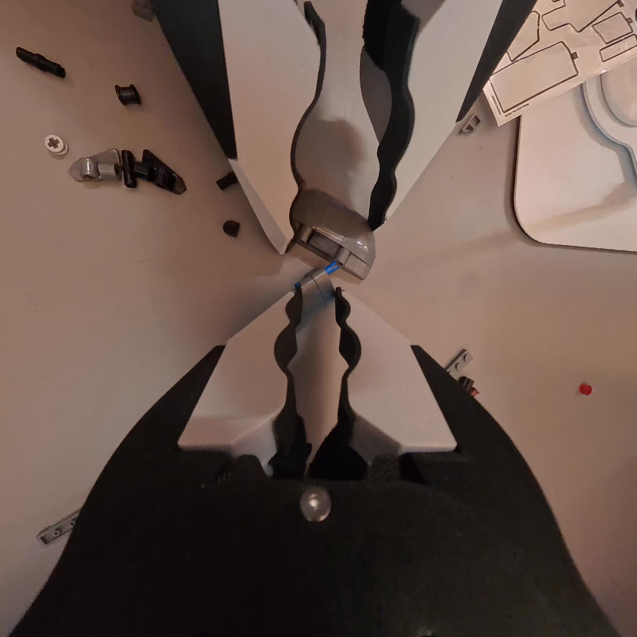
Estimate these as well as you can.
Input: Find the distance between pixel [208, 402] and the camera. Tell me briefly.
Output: It's roughly 7.3 centimeters from the lens.
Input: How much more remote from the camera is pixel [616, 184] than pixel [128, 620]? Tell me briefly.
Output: Pixel [616, 184] is farther by 15.8 centimeters.
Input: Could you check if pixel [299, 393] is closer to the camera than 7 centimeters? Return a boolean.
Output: false
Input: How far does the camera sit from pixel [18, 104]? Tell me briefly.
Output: Roughly 12.4 centimeters from the viewpoint.
